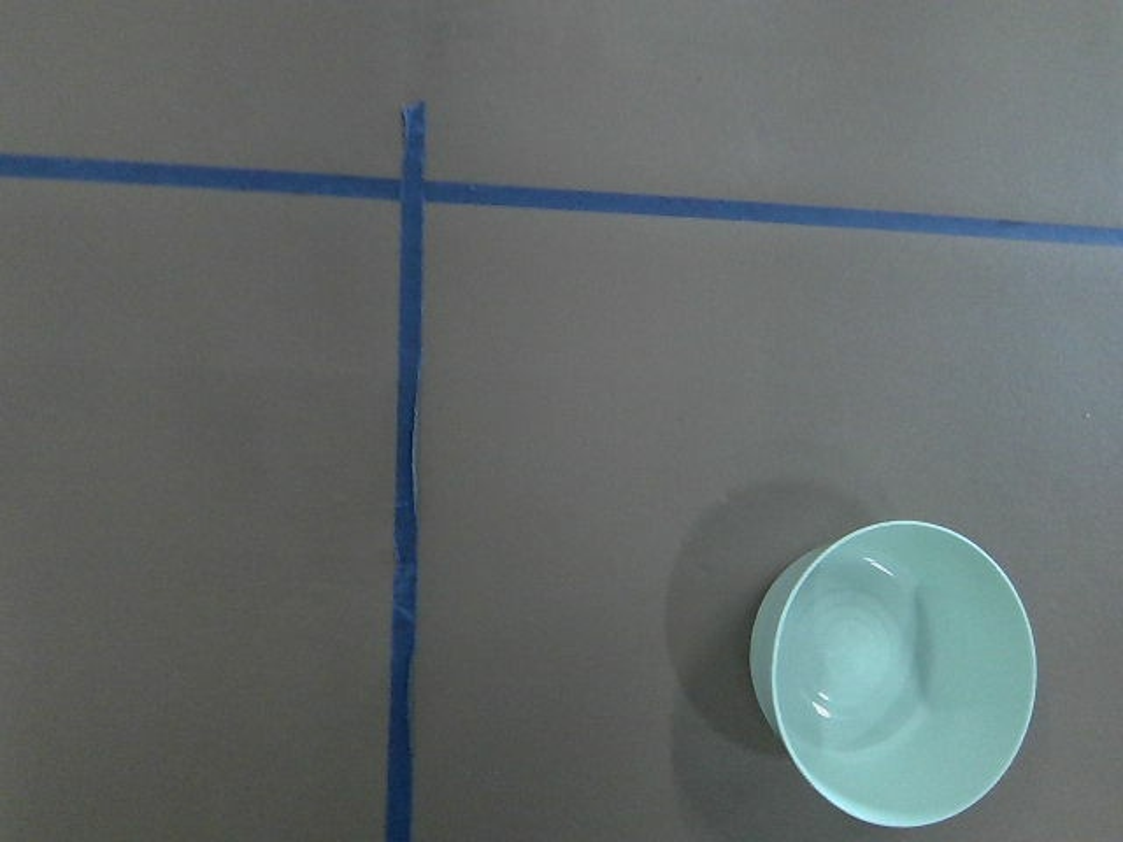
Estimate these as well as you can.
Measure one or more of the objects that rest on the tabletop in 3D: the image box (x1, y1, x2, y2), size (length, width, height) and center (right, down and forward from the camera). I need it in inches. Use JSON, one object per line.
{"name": "light green cup", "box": [751, 521, 1037, 826], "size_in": [4.4, 4.4, 1.6], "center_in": [5.3, 4.0, 13.5]}

